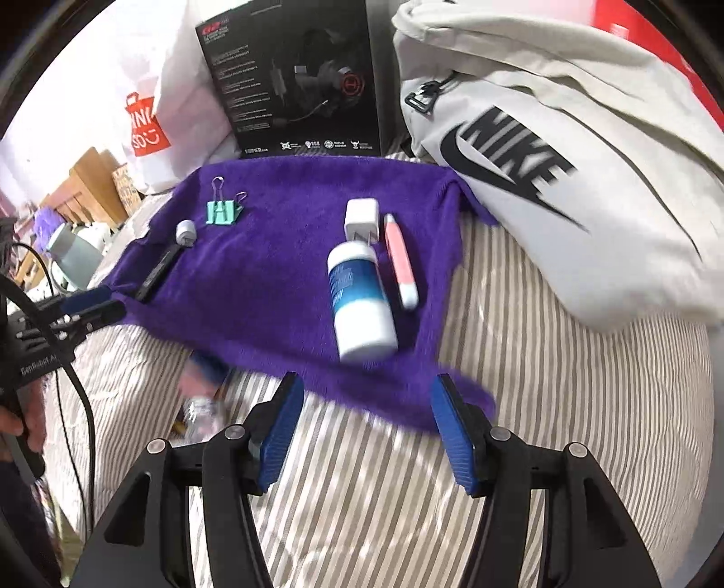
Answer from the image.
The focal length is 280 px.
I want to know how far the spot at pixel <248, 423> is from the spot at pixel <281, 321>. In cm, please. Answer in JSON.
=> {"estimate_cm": 12.9}
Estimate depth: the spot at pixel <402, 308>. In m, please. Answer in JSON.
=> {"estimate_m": 0.191}
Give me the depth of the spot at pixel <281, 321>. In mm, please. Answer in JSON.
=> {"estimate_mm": 202}
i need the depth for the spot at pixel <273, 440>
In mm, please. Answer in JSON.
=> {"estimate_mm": 76}
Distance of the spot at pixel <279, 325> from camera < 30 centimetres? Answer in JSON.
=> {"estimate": true}
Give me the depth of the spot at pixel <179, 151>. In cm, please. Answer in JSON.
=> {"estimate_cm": 27.3}
